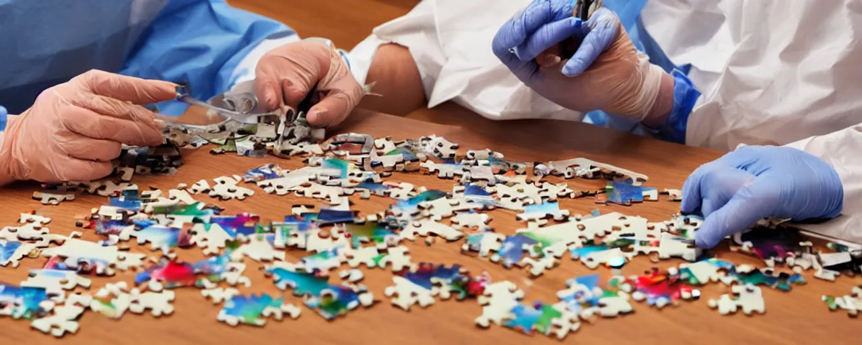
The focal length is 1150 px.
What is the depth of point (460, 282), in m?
0.827
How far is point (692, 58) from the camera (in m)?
1.140
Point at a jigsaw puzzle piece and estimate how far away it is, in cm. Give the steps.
Location: (255, 310)
Edges: (219, 311), (298, 307)
Size in pixels = √((298 − 219)² + (311 − 307)²) = 79 px
Actual size ≈ 5.5 cm
Depth = focal length × actual size ÷ size in pixels = 1150 × 5.5 ÷ 79 = 80.1 cm
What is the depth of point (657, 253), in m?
0.863
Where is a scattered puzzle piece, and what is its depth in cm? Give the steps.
Location: (741, 300)
Edges: (708, 304), (762, 298)
Size in pixels = √((762 − 708)² + (304 − 298)²) = 54 px
Actual size ≈ 3.8 cm
Depth = focal length × actual size ÷ size in pixels = 1150 × 3.8 ÷ 54 = 80.9 cm
